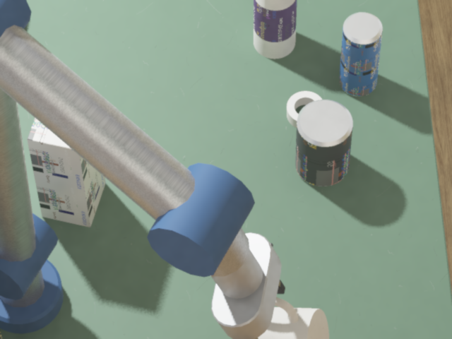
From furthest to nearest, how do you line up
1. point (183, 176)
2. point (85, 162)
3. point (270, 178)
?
point (270, 178) → point (85, 162) → point (183, 176)

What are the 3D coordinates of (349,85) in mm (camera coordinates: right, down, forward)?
(172, -117, 2539)

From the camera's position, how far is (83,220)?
8.019ft

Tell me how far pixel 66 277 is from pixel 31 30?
0.41 m

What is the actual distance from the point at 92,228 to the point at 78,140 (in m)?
0.61

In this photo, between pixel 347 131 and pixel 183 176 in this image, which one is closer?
pixel 183 176

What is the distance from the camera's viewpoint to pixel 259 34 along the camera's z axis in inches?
100.92

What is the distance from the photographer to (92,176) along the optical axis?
2.40 metres

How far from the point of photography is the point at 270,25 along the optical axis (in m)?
2.53

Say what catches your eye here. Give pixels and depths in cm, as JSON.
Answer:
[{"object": "can", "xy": [360, 54], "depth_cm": 246.9}]

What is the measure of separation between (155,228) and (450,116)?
1.57m

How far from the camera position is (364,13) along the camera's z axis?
2471mm

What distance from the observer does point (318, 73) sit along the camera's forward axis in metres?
2.58

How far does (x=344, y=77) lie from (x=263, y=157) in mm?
160

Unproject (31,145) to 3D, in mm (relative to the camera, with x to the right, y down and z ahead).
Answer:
(-245, -31, 2309)

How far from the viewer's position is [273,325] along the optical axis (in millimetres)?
2104

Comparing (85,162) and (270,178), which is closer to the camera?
(85,162)

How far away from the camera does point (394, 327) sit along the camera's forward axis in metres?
2.37
